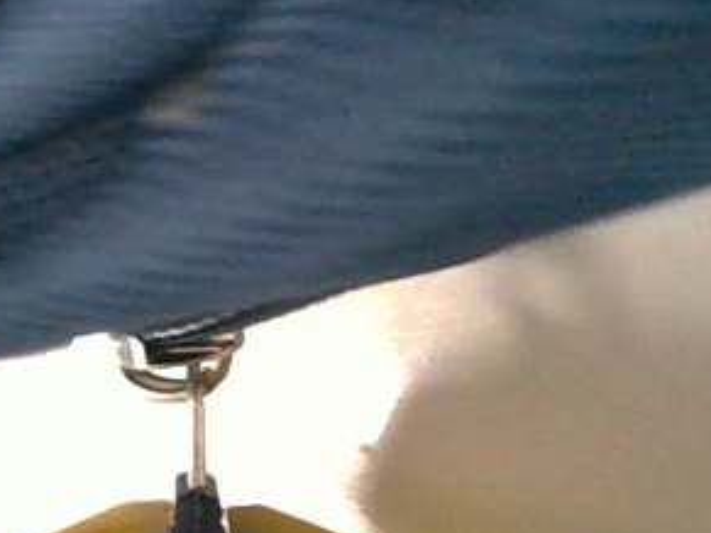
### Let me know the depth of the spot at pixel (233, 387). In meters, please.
About 0.113 meters from the camera.

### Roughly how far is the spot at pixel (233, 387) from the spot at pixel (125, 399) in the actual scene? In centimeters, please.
Somewhere around 1.8 centimeters.

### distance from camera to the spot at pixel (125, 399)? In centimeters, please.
Around 12.3 centimeters.

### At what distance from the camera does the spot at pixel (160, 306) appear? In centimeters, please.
Somewhere near 7.6 centimeters.

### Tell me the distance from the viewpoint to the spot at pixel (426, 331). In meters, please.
Maybe 0.100 meters.

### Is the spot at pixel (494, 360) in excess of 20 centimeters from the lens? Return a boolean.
False

